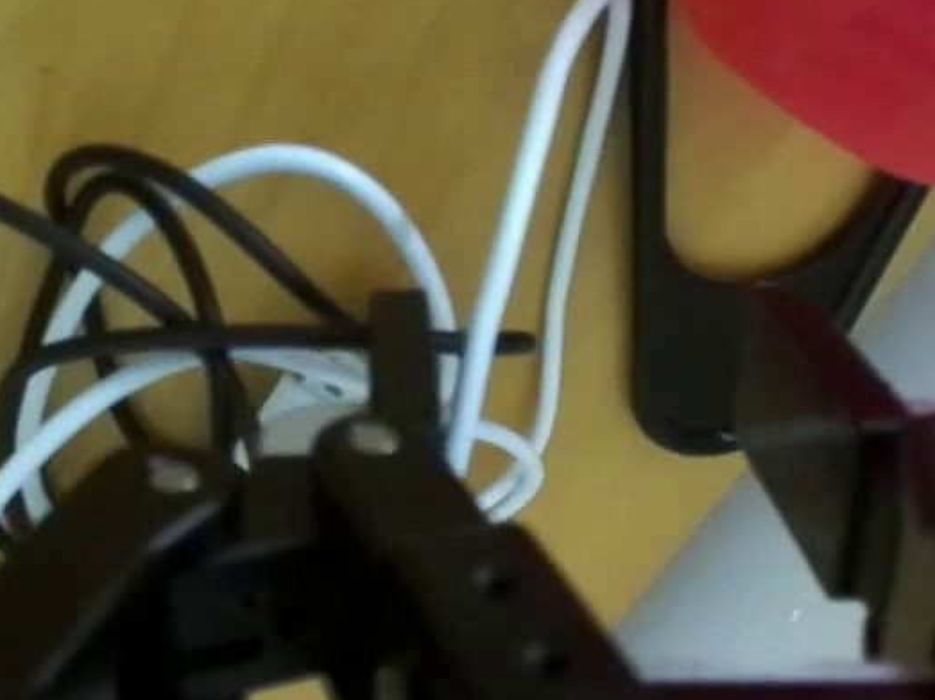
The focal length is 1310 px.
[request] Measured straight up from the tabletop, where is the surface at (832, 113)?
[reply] It's 4.4 centimeters up.
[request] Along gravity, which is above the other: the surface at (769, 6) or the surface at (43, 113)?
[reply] It's the surface at (769, 6).
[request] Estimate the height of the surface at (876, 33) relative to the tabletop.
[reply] It's 4.5 centimeters up.
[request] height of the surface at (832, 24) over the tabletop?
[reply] It's 4.0 centimeters up.
